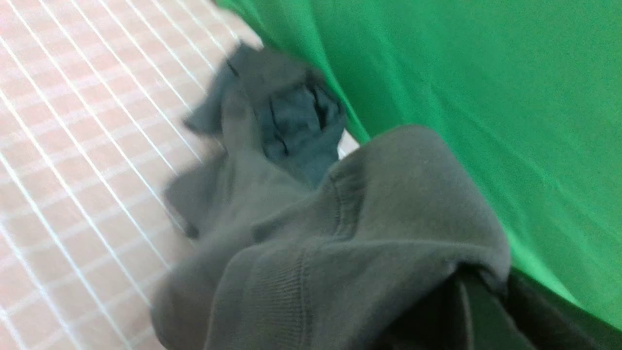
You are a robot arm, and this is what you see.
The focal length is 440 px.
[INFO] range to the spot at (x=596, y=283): 0.532 metres
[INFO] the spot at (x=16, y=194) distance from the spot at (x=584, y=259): 0.671 metres
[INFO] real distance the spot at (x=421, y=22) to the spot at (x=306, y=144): 0.216 metres
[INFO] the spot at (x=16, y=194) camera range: 0.508 metres
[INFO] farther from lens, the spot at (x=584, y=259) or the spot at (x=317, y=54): the spot at (x=317, y=54)
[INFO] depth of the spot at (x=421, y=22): 0.551 metres
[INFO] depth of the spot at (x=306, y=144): 0.618 metres
